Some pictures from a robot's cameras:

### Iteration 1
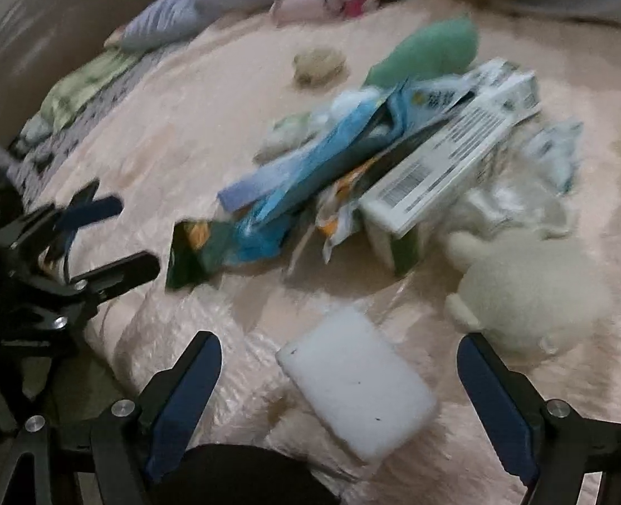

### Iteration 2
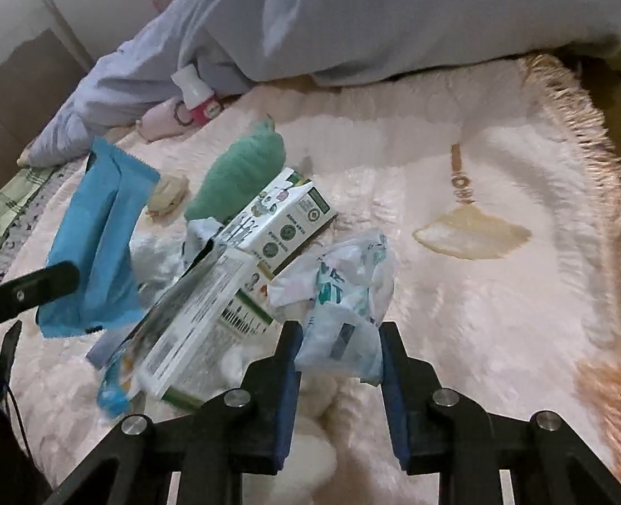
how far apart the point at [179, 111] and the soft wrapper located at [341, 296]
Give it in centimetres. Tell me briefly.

roughly 51.8cm

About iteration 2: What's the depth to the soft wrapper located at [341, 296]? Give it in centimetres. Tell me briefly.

Approximately 10.1cm.

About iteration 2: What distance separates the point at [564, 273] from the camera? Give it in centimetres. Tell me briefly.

I'd say 14.2cm.

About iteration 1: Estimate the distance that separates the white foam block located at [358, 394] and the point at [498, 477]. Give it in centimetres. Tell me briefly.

~7.0cm

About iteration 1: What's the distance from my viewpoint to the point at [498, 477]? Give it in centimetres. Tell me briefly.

I'd say 9.8cm.

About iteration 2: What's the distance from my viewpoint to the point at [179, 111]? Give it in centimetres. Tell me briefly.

It's 50.0cm away.

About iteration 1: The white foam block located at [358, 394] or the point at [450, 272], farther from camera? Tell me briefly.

I'd go with the point at [450, 272].

